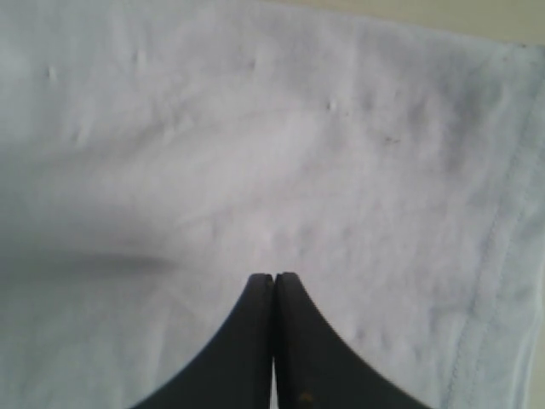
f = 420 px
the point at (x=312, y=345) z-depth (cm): 8
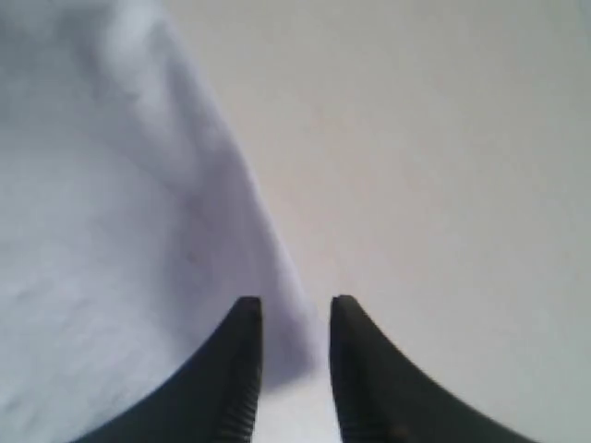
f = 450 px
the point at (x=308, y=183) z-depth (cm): 21
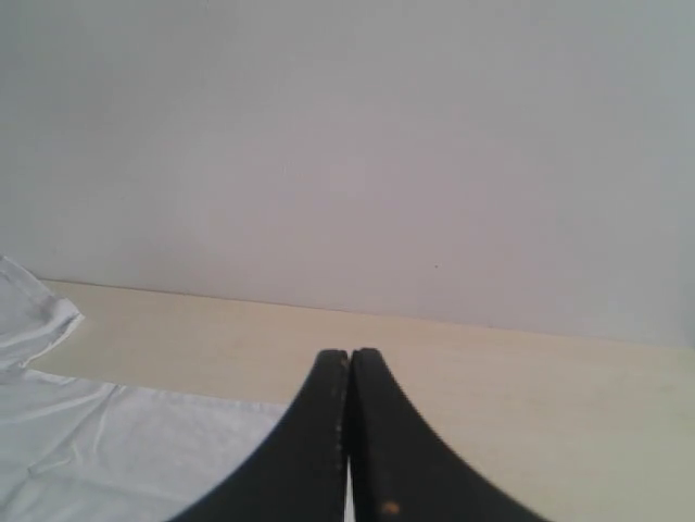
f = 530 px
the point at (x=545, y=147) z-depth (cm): 53
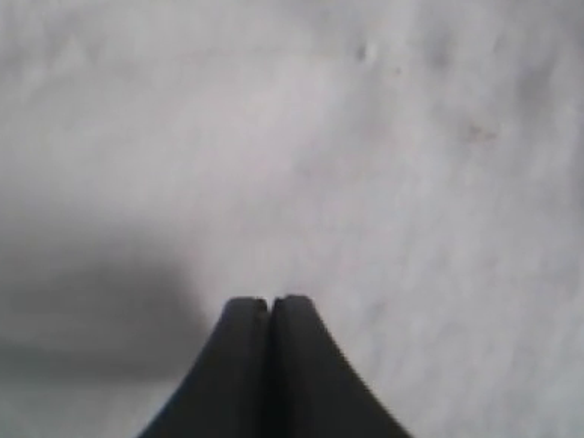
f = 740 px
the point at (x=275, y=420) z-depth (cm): 10
